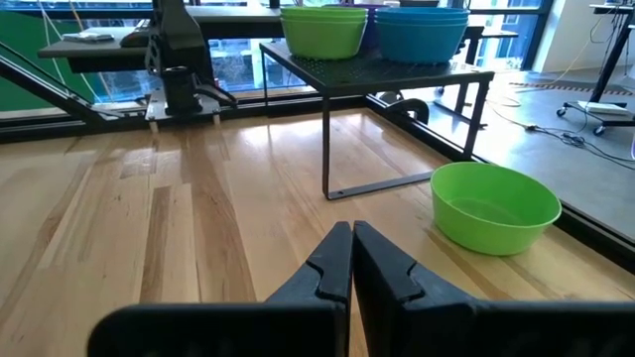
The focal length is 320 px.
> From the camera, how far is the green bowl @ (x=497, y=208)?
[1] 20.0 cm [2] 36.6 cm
[2] 36.6 cm
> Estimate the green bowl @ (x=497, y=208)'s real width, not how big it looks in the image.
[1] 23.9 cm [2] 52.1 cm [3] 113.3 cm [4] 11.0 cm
[4] 11.0 cm
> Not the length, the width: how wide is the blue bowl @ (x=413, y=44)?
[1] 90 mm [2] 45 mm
[2] 45 mm
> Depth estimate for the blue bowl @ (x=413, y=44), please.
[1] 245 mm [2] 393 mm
[2] 393 mm
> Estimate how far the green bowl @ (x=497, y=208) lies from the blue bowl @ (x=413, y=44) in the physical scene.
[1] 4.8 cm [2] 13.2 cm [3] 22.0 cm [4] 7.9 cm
[3] 22.0 cm
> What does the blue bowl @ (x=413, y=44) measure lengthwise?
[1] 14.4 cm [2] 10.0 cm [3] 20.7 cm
[2] 10.0 cm
